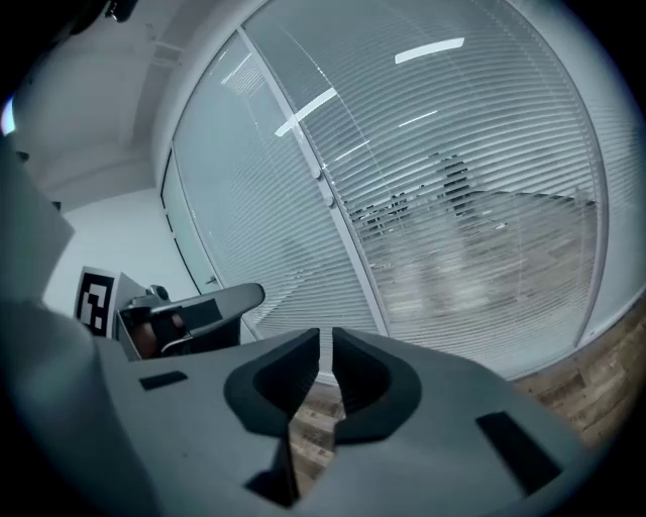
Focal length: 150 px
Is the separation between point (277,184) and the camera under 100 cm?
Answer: yes
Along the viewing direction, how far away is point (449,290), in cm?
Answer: around 45.2 cm
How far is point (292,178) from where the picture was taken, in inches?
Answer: around 22.7 in
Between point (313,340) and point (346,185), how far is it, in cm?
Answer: around 51.5 cm
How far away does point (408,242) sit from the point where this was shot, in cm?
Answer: around 47.5 cm
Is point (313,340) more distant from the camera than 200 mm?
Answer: no
